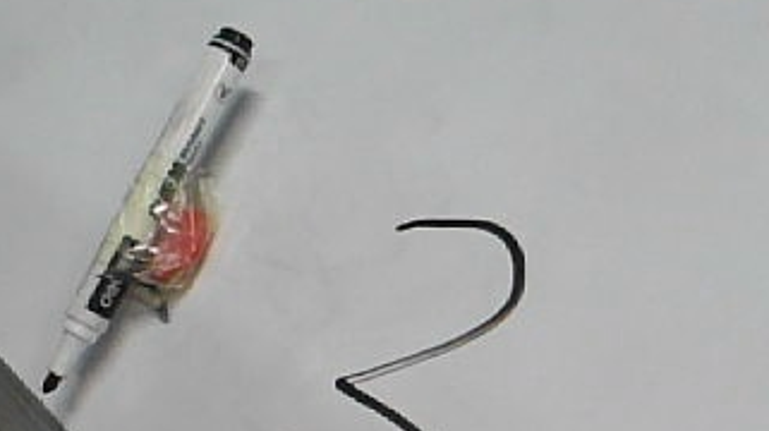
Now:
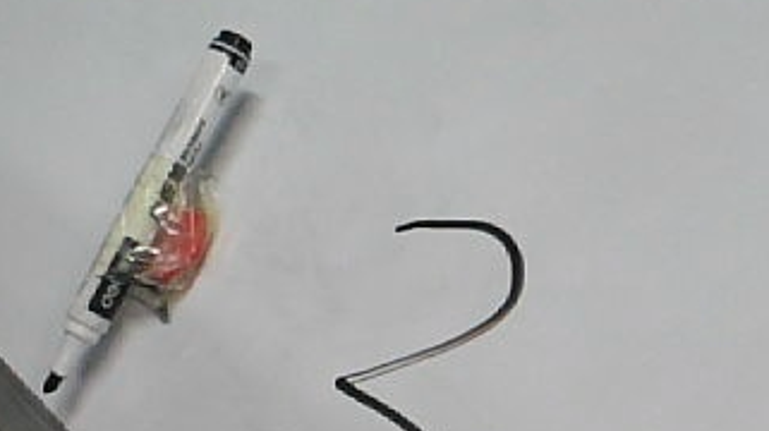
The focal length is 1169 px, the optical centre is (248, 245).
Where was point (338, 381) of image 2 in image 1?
[339, 382]
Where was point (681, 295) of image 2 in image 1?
[684, 296]
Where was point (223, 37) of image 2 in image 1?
[224, 34]
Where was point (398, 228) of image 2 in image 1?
[399, 227]
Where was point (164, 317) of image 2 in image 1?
[163, 316]
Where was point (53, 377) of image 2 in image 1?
[52, 376]
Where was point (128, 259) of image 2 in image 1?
[127, 258]
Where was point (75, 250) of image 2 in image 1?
[74, 248]
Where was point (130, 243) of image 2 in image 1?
[129, 241]
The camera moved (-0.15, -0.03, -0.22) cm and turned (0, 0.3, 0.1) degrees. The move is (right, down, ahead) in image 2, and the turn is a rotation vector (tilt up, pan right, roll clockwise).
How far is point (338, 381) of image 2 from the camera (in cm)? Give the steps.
In image 1: (339, 382)
Lens distortion: small
With the camera's turn undone = (339, 382) rotated by (0, -0.3, -0.1) degrees = (333, 382)
Parallax in x = 333 − 338 = -5 px, too small to triangulate
Depth ≈ 35.1 cm
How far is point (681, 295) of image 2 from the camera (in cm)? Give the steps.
In image 1: (684, 296)
Lens distortion: small
With the camera's turn undone = (684, 296) rotated by (0, -0.3, -0.1) degrees = (677, 295)
Parallax in x = 677 − 681 = -4 px, too small to triangulate
Depth ≈ 30.2 cm
